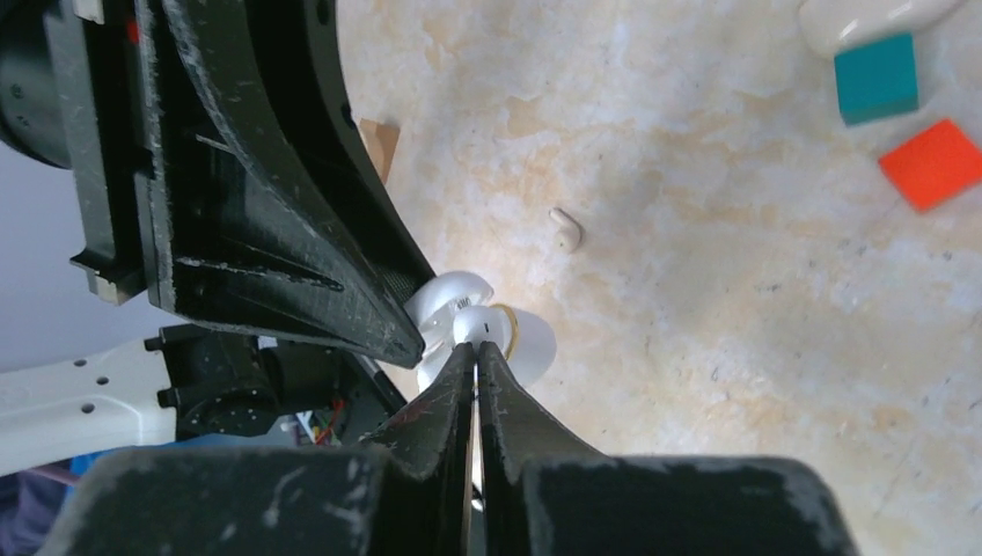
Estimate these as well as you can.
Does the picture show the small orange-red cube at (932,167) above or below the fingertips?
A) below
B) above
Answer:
B
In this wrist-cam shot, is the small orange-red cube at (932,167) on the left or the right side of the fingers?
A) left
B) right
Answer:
B
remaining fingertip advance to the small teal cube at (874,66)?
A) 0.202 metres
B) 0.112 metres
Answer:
B
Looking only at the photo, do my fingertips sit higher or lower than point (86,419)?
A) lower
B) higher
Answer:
B
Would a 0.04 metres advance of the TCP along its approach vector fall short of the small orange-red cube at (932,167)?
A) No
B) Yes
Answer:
B
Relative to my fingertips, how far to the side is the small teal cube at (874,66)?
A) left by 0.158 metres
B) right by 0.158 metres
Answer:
B
